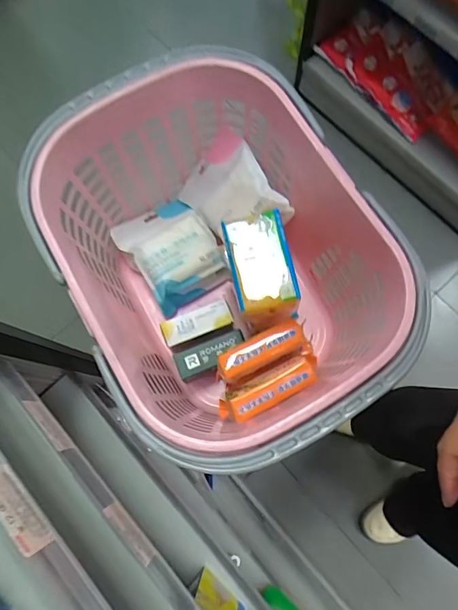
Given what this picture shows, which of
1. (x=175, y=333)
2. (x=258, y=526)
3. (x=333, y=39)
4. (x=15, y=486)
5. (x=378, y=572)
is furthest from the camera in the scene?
(x=333, y=39)

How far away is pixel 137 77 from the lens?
46.0 centimetres

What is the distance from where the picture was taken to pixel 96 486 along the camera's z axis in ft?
1.20

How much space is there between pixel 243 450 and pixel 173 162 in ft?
1.32

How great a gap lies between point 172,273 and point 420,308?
0.33m

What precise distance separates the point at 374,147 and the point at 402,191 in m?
0.14

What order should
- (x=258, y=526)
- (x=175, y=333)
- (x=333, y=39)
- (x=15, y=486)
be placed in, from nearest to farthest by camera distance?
(x=15, y=486) < (x=175, y=333) < (x=258, y=526) < (x=333, y=39)

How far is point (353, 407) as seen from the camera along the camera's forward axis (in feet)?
1.21

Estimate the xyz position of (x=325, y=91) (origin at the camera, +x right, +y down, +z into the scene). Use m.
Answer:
(0.268, -0.591, 1.162)

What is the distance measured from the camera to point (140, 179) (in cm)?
57.9

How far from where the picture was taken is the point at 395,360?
1.248ft

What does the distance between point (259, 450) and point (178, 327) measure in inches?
9.77

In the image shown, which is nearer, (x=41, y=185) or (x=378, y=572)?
(x=41, y=185)

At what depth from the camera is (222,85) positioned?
47.4 centimetres

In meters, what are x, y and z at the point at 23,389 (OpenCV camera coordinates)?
(-0.192, 0.079, 0.392)

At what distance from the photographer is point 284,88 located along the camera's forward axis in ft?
1.50

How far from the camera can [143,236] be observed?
0.61 metres

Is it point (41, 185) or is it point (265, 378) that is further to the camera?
point (265, 378)

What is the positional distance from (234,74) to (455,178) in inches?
34.52

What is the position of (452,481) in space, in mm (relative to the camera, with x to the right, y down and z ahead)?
(167, 132, 315)

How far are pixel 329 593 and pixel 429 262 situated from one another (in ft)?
2.76

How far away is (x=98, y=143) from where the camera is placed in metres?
0.49

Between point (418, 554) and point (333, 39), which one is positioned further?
point (333, 39)
